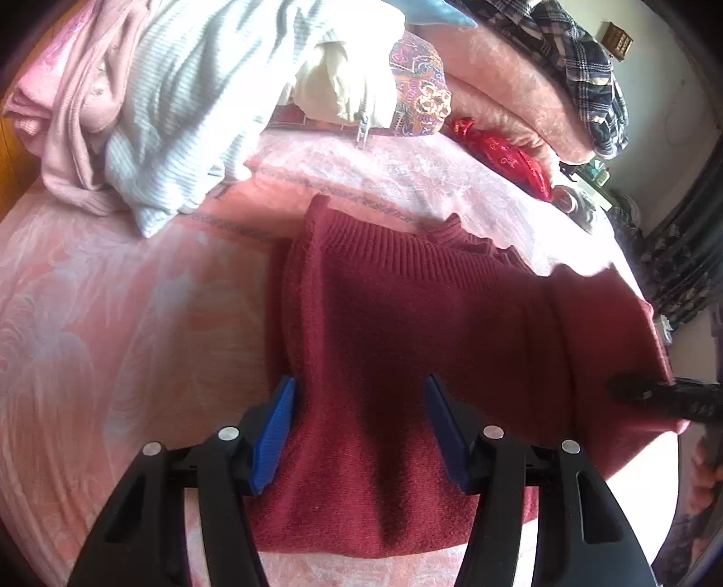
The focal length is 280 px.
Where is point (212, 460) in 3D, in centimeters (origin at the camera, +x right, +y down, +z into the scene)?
(-4.2, 4.3, 6.2)

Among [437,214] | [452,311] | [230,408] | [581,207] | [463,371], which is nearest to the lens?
[230,408]

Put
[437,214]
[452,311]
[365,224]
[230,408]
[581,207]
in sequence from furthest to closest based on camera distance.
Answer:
1. [581,207]
2. [437,214]
3. [365,224]
4. [452,311]
5. [230,408]

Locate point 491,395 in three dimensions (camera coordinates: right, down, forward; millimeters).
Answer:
(99, 67, 188)

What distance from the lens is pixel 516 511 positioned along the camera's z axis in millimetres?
43

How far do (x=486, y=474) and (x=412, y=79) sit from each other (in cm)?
43.7

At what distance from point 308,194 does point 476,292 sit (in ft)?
0.687

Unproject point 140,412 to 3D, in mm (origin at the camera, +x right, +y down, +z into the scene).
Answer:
(-160, 76, 143)

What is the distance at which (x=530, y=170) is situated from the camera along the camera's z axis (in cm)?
49.9

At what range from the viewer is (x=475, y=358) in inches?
7.89

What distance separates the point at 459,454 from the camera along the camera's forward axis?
0.074 m

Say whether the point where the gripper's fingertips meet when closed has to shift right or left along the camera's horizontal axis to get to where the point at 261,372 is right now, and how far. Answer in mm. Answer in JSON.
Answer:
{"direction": "left", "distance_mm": 71}

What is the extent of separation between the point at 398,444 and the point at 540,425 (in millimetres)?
124

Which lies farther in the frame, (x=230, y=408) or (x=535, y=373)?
(x=535, y=373)

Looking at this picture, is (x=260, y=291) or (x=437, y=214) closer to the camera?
(x=260, y=291)

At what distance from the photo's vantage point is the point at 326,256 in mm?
212

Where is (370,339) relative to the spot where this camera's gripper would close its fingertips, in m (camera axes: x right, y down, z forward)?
(0.007, -0.013, 0.054)

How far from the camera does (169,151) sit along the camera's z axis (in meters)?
0.175

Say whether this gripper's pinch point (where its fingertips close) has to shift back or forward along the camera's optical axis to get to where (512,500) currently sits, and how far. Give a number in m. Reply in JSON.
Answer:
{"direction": "back", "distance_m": 0.084}

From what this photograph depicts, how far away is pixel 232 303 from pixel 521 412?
0.248 metres

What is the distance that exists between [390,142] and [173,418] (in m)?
0.498

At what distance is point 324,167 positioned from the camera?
330 millimetres

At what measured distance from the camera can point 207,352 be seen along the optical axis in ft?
0.602

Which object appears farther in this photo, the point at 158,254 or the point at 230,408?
the point at 158,254

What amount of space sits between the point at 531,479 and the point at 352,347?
0.133 metres

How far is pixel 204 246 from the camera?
0.758 feet

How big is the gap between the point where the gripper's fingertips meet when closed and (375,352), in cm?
5.2
